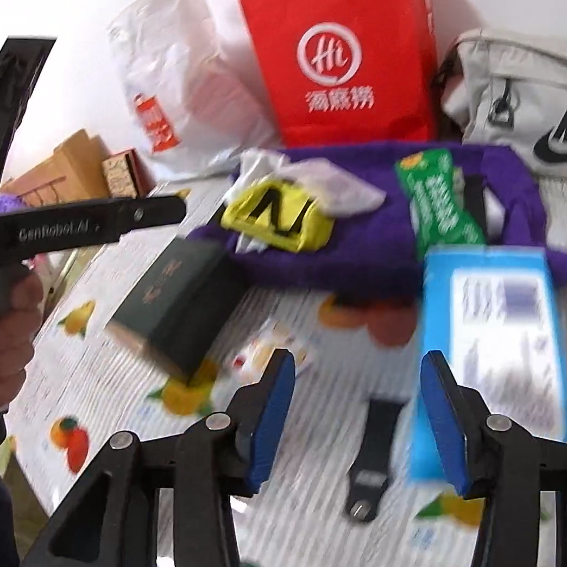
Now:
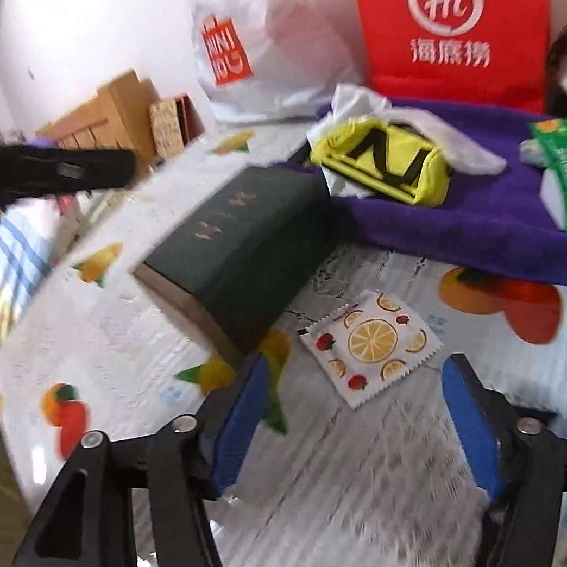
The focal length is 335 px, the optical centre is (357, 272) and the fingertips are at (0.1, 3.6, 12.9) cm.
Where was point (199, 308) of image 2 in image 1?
[154, 349]
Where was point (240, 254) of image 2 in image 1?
[173, 309]
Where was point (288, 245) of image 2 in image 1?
[208, 298]
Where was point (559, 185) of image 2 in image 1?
[417, 215]
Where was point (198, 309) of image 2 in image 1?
[153, 350]
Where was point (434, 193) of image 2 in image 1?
[314, 239]
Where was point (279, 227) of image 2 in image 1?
[200, 286]
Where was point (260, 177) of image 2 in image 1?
[183, 248]
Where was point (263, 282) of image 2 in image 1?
[192, 325]
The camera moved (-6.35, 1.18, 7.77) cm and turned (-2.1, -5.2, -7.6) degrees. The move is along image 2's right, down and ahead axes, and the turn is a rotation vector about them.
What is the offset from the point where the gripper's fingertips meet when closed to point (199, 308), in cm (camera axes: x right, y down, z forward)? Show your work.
In image 1: (154, 349)
Lens distortion: too large to triangulate
Depth by eye ≈ 15.2 cm
Right of the camera ≈ -7.8 cm
Down from the camera ≈ 1.7 cm
From the fingertips = (right, down, depth) − fingertips = (-7.8, 1.7, 15.2) − (0.1, 3.6, 12.9) = (-7.9, -1.9, 2.3) cm
Between the fingers? no
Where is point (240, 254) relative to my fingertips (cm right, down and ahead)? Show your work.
In image 1: (173, 309)
Lens distortion: too large to triangulate
Depth by eye ≈ 17.0 cm
Right of the camera ≈ -6.2 cm
Down from the camera ≈ -1.0 cm
From the fingertips = (right, down, depth) − fingertips = (-6.2, -1.0, 17.0) − (0.1, 3.6, 12.9) = (-6.3, -4.6, 4.1) cm
Between the fingers? no
